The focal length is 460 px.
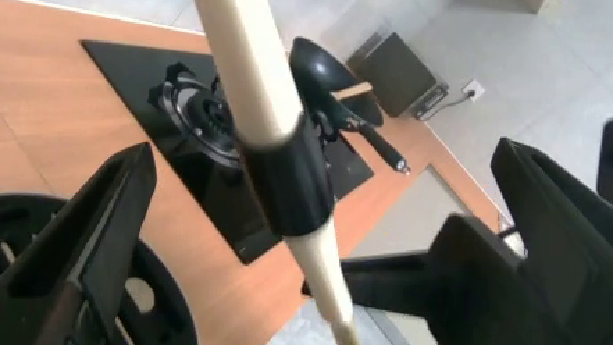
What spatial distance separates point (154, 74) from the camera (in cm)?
69.7

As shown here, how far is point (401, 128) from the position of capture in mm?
1594

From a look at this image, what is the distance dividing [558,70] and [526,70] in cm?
10.8

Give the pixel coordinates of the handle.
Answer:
(232, 32)

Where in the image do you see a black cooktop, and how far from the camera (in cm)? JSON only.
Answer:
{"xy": [198, 116], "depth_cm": 66.2}

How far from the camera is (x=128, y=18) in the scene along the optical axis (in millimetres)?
739

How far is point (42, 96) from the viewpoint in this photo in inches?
20.39

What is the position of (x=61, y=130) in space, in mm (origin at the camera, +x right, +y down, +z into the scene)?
(-280, -49, 508)

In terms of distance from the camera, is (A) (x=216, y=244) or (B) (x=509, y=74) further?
(B) (x=509, y=74)

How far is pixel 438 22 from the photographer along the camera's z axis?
1.844 m

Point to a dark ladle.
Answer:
(323, 74)

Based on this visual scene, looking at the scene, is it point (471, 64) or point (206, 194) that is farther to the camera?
point (471, 64)

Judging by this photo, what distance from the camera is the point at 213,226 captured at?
1.905 feet

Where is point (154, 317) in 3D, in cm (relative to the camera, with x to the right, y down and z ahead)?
(-7.9, 7.6, 23.3)

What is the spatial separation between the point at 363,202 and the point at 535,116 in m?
1.115

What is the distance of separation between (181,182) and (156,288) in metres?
0.349

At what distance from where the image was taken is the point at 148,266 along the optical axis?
0.830 feet

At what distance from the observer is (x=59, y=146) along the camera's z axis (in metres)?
0.491

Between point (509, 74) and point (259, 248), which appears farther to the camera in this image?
point (509, 74)

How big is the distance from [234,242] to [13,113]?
0.293 meters
